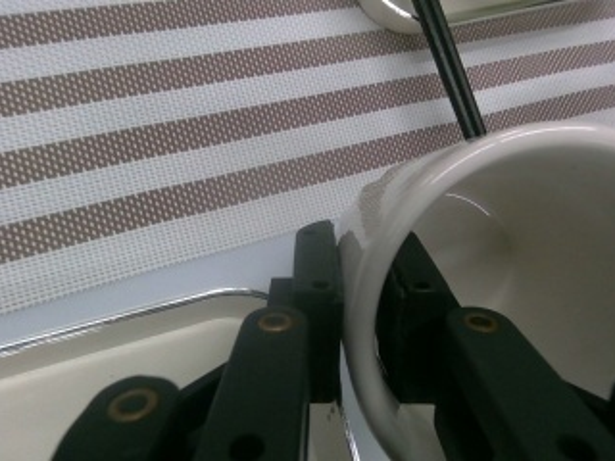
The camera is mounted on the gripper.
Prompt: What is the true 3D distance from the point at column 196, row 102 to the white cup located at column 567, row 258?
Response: approx. 5.5 in

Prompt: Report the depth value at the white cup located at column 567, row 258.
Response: approx. 5.5 in

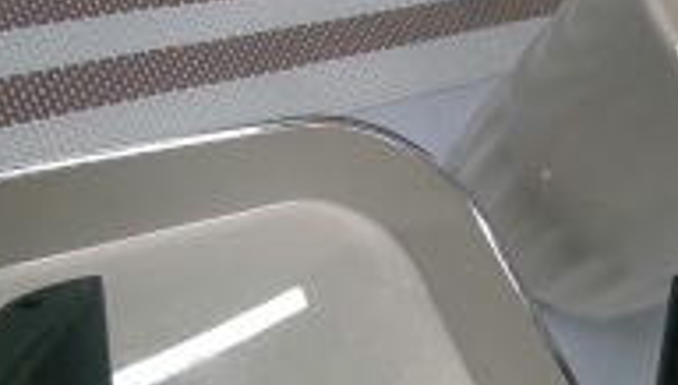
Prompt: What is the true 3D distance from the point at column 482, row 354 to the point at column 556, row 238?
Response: approx. 1.1 in

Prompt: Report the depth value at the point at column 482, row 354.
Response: approx. 5.9 in

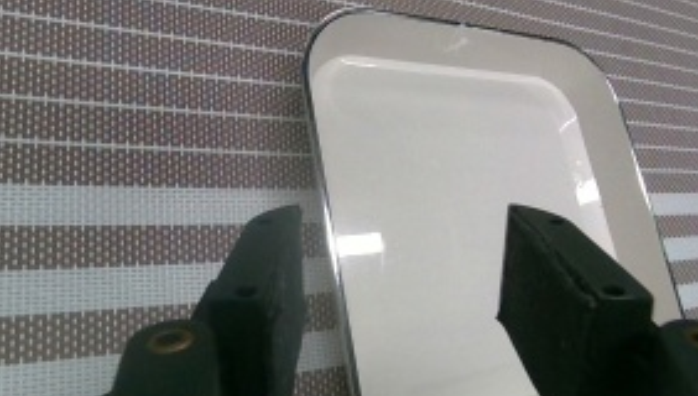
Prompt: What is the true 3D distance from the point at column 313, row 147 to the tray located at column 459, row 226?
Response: approx. 2.6 in

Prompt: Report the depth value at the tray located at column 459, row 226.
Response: approx. 7.8 in

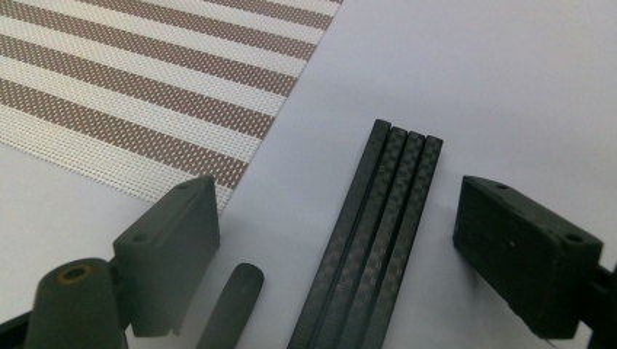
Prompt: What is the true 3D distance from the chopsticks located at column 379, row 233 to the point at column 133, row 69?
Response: approx. 5.0 in

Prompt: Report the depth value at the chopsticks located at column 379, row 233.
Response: approx. 3.8 in

